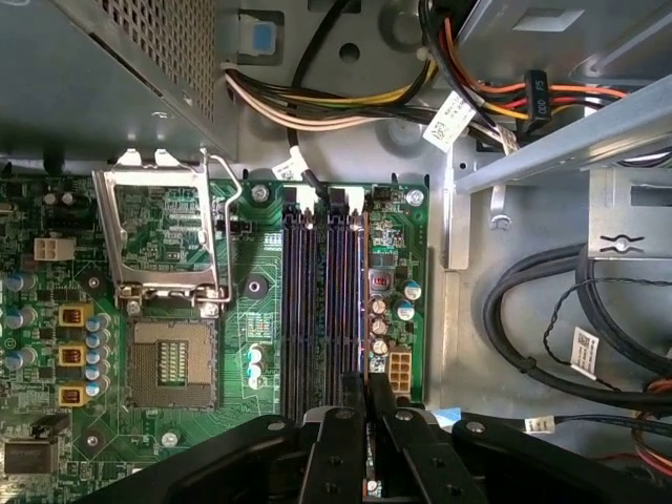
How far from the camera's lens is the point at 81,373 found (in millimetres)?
193

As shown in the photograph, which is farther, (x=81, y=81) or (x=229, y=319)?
(x=229, y=319)

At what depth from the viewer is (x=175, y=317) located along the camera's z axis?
0.193m

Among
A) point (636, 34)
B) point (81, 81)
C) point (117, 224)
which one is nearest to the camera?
point (81, 81)

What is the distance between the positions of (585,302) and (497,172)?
0.082 meters

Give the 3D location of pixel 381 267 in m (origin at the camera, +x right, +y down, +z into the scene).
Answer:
(0.021, 0.005, 0.193)

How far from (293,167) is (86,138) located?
0.086 m

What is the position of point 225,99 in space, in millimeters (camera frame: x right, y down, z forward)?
(-48, -68, 178)

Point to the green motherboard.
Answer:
[106, 348]

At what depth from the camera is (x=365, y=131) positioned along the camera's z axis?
8.02 inches

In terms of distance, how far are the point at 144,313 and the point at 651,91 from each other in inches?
7.74

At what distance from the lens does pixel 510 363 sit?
0.668 ft

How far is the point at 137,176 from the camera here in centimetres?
16.8

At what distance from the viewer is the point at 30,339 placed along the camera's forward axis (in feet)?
0.632

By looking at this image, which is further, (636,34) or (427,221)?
(427,221)

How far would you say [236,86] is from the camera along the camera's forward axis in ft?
0.585

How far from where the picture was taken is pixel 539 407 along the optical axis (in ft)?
0.703

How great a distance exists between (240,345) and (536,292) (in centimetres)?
15.1
